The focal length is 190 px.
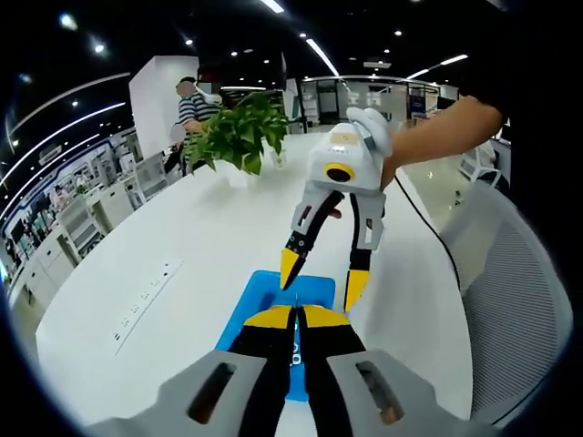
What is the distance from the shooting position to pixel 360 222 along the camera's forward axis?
0.195 meters

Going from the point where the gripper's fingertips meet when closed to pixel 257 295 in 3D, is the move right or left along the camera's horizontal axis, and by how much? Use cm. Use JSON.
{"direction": "left", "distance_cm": 6.2}

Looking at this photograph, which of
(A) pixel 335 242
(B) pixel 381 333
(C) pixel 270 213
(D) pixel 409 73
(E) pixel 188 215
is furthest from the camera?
(D) pixel 409 73

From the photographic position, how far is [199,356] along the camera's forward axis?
20.5 cm

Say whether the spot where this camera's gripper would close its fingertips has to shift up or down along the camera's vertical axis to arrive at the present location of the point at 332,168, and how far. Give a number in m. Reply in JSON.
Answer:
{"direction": "up", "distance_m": 0.103}

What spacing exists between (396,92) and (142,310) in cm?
698.3

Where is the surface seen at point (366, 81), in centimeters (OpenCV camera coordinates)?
(226.2, -439.4, 465.9)

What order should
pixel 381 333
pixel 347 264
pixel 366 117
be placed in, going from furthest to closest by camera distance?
1. pixel 347 264
2. pixel 381 333
3. pixel 366 117

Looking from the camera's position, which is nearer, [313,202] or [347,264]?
[313,202]

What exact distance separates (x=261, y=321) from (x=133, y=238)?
69.2 cm

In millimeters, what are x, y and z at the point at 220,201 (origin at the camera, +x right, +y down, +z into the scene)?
(-259, -63, 634)

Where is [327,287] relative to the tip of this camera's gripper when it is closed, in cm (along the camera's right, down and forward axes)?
(4.1, 3.5, 13.7)

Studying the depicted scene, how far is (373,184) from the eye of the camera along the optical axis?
6.69 inches

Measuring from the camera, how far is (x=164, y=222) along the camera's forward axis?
564 millimetres

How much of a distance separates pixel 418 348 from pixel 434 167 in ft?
12.990

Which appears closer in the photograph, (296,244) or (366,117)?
(366,117)

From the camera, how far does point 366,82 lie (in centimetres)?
467.8

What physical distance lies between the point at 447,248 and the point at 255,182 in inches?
26.49

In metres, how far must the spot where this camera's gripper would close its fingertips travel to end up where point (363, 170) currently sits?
0.122

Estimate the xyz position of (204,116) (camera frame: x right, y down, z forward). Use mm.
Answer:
(-659, -750, 1138)

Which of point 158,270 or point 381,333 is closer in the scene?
point 381,333

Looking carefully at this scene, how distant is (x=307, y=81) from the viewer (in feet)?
16.853

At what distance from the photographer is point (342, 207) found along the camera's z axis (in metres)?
0.505

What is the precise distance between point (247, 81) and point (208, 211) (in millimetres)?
5486

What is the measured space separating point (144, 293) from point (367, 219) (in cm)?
45.3

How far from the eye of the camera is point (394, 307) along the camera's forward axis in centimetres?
24.5

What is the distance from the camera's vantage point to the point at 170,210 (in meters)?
0.638
